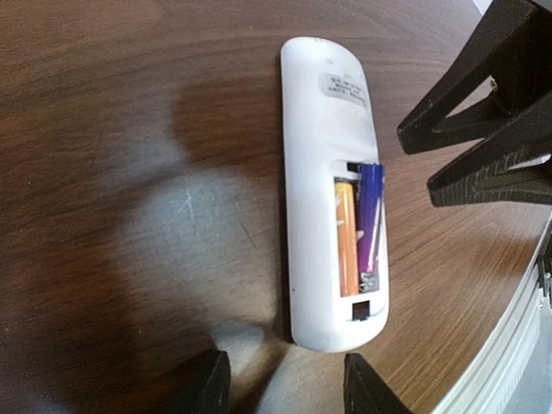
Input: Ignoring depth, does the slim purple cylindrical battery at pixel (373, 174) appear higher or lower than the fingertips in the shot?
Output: higher
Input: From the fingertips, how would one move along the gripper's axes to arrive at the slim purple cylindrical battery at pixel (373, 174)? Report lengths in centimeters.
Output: 3.4 to the right, then 5.6 up, then 4.5 forward
